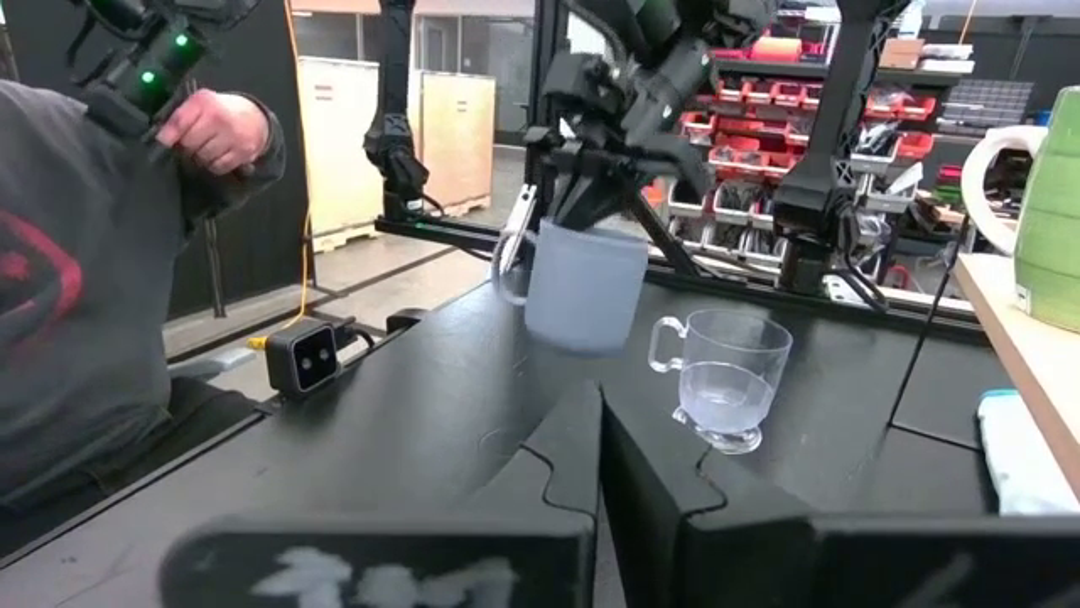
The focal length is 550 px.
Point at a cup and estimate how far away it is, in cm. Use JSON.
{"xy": [591, 262], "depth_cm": 38.4}
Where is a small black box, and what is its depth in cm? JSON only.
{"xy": [301, 347], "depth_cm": 40.7}
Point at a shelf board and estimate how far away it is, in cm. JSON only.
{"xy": [1036, 347], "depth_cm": 23.8}
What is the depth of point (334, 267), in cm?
315.0
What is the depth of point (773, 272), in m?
0.744
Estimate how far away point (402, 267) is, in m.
3.210
